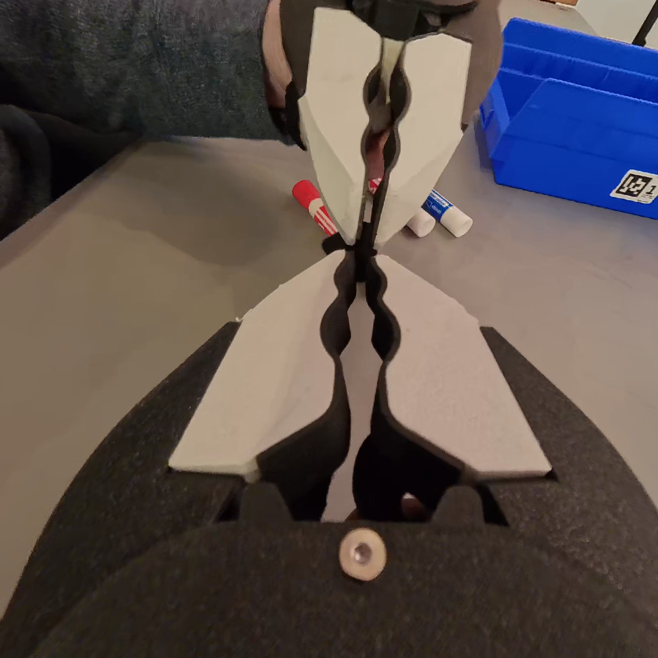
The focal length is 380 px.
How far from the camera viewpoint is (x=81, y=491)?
6.5 cm

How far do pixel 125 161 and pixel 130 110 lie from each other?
42mm

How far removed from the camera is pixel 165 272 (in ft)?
0.819

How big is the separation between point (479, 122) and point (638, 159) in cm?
19.8

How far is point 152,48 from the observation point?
245mm

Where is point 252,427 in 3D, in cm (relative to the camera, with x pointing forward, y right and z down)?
(7.2, -1.3, 1.7)

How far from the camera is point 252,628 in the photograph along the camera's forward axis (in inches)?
1.87

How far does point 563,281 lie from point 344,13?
0.810ft

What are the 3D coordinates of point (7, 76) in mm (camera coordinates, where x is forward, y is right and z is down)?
(272, -225, -181)

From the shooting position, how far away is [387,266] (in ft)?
0.373

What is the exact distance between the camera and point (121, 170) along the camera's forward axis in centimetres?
30.7

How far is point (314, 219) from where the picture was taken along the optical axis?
0.284 meters

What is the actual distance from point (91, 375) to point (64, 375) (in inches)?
0.47

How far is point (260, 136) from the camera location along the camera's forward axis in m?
0.277

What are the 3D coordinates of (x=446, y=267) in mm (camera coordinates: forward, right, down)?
(279, 90, -49)

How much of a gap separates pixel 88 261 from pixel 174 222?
0.060 metres

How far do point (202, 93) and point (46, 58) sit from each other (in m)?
0.107

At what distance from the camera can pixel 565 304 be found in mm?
268
